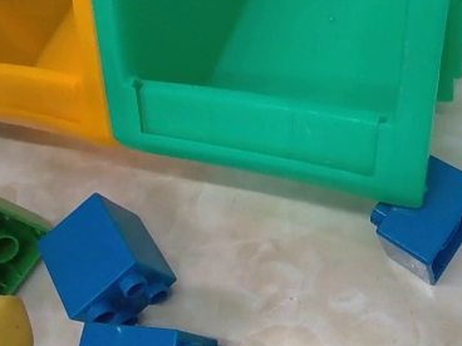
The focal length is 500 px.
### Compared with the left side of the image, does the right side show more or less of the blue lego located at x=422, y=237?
more

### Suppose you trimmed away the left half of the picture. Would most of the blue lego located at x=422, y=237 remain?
yes

